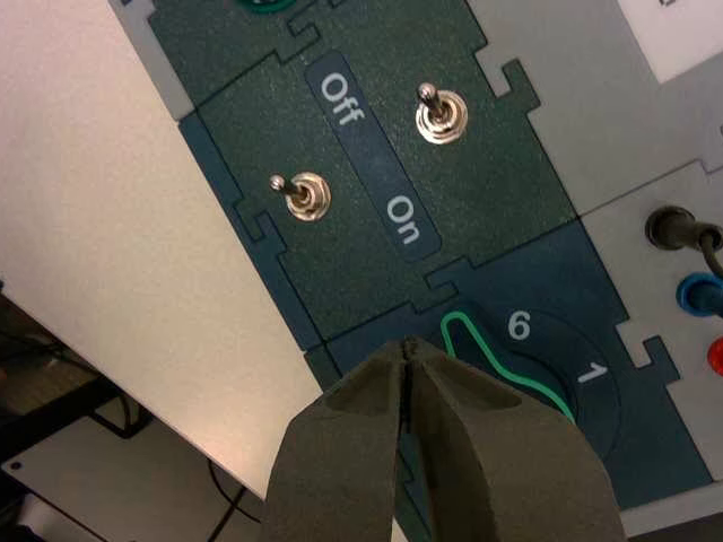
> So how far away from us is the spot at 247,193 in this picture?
Roughly 0.178 meters.
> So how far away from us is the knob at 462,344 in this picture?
Roughly 0.166 meters.
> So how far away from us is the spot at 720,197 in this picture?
Roughly 0.140 meters.
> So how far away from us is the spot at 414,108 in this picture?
Roughly 0.158 meters.
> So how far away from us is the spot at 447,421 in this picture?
Roughly 0.090 meters.
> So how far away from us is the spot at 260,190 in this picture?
Roughly 0.176 meters.
